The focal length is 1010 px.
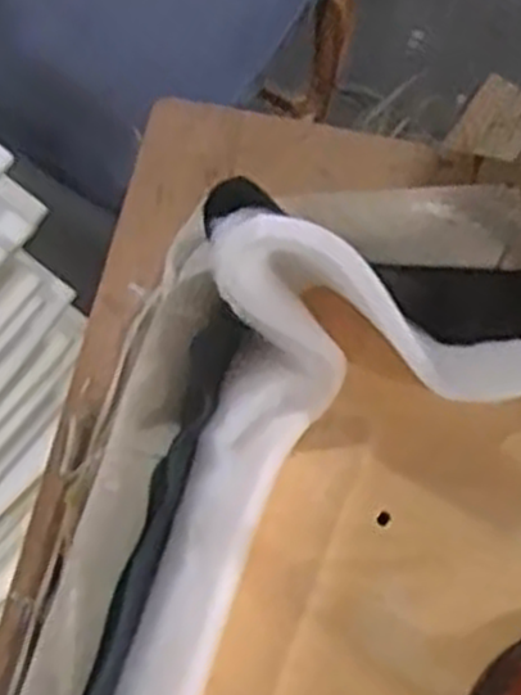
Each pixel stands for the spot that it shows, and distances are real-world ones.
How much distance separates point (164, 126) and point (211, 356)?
185 millimetres

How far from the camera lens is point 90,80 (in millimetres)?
1077

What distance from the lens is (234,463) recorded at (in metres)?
0.47

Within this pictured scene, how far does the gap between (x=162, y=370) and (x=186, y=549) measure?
88mm

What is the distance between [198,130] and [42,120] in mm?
493

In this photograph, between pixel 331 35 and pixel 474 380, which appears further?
pixel 331 35

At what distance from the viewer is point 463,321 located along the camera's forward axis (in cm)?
51.8

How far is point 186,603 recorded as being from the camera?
45.7 centimetres

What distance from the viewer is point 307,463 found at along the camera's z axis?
50.4 cm

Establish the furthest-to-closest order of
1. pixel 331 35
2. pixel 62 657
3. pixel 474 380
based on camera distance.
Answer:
pixel 331 35, pixel 474 380, pixel 62 657

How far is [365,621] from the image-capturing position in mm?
480

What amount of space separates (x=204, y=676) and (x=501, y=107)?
4.680 ft

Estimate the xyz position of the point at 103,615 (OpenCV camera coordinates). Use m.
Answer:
(-0.073, 0.124, 0.461)

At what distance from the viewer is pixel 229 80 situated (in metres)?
1.12

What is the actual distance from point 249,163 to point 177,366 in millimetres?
179

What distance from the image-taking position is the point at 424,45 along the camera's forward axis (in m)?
1.93

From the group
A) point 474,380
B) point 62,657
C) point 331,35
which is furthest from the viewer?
point 331,35

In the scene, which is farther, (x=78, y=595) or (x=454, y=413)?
(x=454, y=413)

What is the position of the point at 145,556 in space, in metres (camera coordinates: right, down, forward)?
(-0.054, 0.098, 0.467)

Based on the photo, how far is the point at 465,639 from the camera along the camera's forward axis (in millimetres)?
474

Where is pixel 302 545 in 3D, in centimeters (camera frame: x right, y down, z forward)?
(2.0, 9.7, 49.2)

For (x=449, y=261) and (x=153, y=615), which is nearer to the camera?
(x=153, y=615)

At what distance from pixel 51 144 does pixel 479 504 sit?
2.366 ft
